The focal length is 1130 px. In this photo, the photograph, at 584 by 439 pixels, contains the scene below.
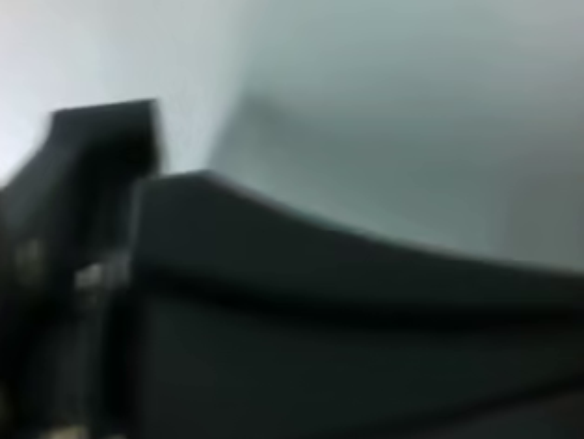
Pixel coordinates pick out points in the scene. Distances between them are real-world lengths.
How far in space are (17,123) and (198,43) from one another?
5.3 centimetres

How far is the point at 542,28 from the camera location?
6.18 inches

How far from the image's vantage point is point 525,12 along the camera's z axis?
15.8 centimetres

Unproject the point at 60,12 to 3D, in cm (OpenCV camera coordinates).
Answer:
(-4.4, -4.0, 21.8)

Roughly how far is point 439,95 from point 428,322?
5.3 cm

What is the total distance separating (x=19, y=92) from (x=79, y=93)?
1.8cm

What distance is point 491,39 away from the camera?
0.532ft

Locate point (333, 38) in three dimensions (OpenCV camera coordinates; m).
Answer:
(0.007, -0.029, 0.180)

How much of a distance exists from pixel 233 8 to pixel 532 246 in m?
0.066

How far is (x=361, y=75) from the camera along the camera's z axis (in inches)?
6.98

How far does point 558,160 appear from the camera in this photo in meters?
0.159

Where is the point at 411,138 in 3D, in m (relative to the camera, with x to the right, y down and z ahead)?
(0.019, -0.012, 0.174)

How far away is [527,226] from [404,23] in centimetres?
3.6

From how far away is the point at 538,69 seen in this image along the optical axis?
0.158 m

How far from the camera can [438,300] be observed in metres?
0.127

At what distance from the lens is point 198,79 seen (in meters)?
0.199

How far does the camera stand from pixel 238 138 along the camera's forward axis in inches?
7.70
